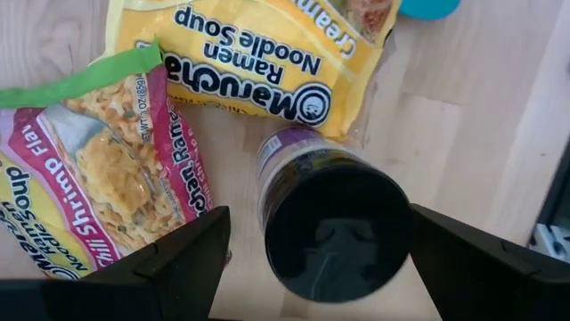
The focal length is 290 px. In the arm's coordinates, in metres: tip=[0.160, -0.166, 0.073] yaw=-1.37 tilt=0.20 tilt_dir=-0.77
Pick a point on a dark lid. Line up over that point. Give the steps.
Dark lid: at (331, 218)
Going straight down, the gripper lands at: (313, 213)
Error right in the image: about 0.000 m
Error up in the image: about 0.007 m
Image right, in the arm's axes = (cos(yaw), sin(yaw)) = (cos(-1.37), sin(-1.37)) = (0.199, -0.980)
Image up, in the arm's axes = (-sin(yaw), cos(yaw)) = (0.980, 0.199)
Move = error right * image right + error up * image up = 0.000 * (0.199, -0.980) + 0.007 * (0.980, 0.199) = (0.007, 0.001) m
New position = tip + move = (0.160, -0.166) + (0.007, 0.001) = (0.167, -0.165) m
Distance to move = sqrt(0.007^2 + 0.001^2) = 0.007 m
Already lined up (within 0.02 m)? 0.007 < 0.02, so yes
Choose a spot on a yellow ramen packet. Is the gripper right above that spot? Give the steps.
Yellow ramen packet: at (266, 54)
Going straight down, the gripper lands at: (313, 213)
Error right in the image: about -0.012 m
Error up in the image: about 0.063 m
Image right, in the arm's axes = (cos(yaw), sin(yaw)) = (cos(-1.37), sin(-1.37)) = (0.199, -0.980)
Image up, in the arm's axes = (-sin(yaw), cos(yaw)) = (0.980, 0.199)
Move = error right * image right + error up * image up = -0.012 * (0.199, -0.980) + 0.063 * (0.980, 0.199) = (0.059, 0.024) m
New position = tip + move = (0.160, -0.166) + (0.059, 0.024) = (0.219, -0.142) m
Distance to move = sqrt(0.059^2 + 0.024^2) = 0.064 m
Lined up (within 0.02 m)? 0.064 >= 0.02, so no
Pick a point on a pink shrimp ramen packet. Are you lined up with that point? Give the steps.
Pink shrimp ramen packet: at (98, 178)
Going straight down, the gripper lands at: (313, 213)
Error right in the image: about -0.094 m
Error up in the image: about 0.006 m
Image right, in the arm's axes = (cos(yaw), sin(yaw)) = (cos(-1.37), sin(-1.37)) = (0.199, -0.980)
Image up, in the arm's axes = (-sin(yaw), cos(yaw)) = (0.980, 0.199)
Move = error right * image right + error up * image up = -0.094 * (0.199, -0.980) + 0.006 * (0.980, 0.199) = (-0.013, 0.093) m
New position = tip + move = (0.160, -0.166) + (-0.013, 0.093) = (0.147, -0.073) m
Distance to move = sqrt((-0.013)^2 + 0.093^2) = 0.094 m
Lined up (within 0.02 m)? 0.094 >= 0.02, so no
